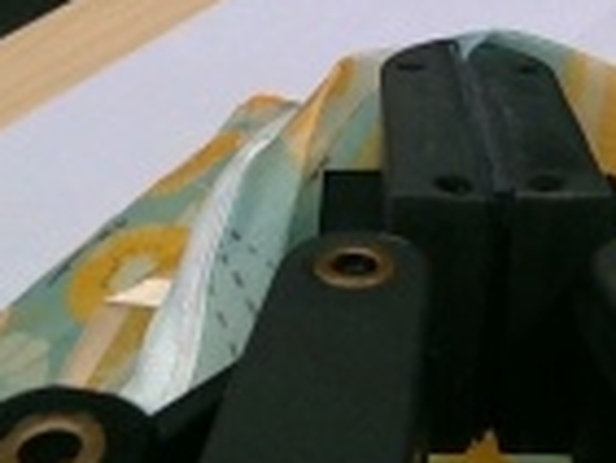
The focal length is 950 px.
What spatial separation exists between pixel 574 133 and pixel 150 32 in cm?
41.0

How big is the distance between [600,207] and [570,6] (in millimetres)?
363

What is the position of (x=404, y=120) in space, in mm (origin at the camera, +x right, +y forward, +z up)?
(10, 99, 12)

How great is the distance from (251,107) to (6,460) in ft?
1.113

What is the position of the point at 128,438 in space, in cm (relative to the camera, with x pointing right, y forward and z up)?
(-1.1, 6.4, -1.3)

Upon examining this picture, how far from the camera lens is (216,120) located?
402 millimetres

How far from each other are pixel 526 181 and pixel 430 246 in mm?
10

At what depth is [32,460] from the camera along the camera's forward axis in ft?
0.212

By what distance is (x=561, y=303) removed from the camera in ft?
0.277

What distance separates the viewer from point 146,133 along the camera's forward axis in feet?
1.325

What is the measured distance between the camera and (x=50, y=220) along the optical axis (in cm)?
37.7

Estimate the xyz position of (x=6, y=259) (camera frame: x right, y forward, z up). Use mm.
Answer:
(-111, 368, -9)

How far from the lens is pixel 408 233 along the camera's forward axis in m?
0.086

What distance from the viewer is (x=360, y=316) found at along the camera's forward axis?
7.1 centimetres

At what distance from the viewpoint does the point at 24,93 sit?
1.504ft

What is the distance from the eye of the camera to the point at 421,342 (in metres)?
0.068

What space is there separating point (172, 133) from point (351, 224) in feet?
1.040
